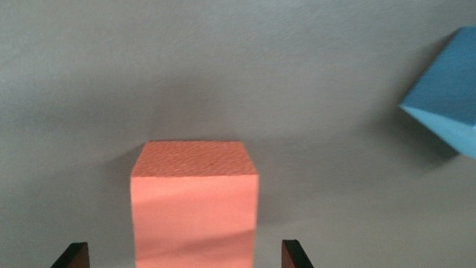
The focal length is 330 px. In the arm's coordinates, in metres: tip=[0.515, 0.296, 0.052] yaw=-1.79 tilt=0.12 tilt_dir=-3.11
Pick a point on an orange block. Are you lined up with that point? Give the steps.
Orange block: at (194, 215)
Spot straight below the gripper: (185, 246)
Gap right in the picture ≈ 0.005 m
Gap up in the picture ≈ 0.018 m
Picture right, in the arm's axes = (cos(yaw), sin(yaw)) = (cos(-1.79), sin(-1.79)) = (-0.217, -0.976)
Picture up, in the arm's axes = (-sin(yaw), cos(yaw)) = (0.976, -0.217)
Move = gap right × picture right + gap up × picture up = 0.005 × (-0.217, -0.976) + 0.018 × (0.976, -0.217) = (0.016, -0.009) m
New position = tip + move = (0.515, 0.296) + (0.016, -0.009) = (0.531, 0.287) m
Length of the move = √(0.016² + (-0.009)²) = 0.018 m
Lined up (within 0.02 m)? 0.018 < 0.02, so yes
